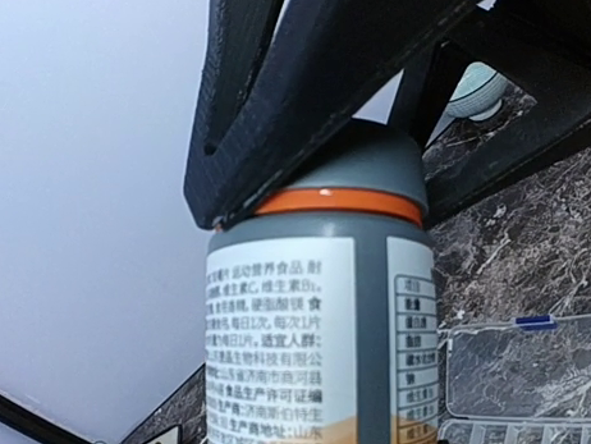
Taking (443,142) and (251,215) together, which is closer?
(251,215)

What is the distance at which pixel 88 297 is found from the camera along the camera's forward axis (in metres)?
0.535

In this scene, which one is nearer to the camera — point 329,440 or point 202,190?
point 329,440

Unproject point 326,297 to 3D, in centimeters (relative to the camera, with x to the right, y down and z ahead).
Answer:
(0.5, 1.2, 7.1)

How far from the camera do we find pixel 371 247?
0.075 m

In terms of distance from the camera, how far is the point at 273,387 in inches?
2.73

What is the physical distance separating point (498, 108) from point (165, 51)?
1.272 ft

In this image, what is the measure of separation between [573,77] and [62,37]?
49.1cm

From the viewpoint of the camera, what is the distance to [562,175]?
0.349 m

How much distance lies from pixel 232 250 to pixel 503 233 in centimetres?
34.5

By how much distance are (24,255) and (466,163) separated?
553mm

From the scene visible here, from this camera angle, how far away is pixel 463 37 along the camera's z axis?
0.366ft

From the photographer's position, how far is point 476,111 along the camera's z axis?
46.2 cm

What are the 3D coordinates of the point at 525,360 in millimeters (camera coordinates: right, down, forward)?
(164, 98, 274)

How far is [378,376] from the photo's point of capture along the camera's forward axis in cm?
6.9

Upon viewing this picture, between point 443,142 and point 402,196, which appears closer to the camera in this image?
point 402,196

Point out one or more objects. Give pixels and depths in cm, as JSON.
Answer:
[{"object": "amber bottle", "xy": [319, 353], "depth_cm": 6.9}, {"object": "organiser box", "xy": [536, 371], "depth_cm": 26.2}]

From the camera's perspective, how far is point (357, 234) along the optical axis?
0.245 feet
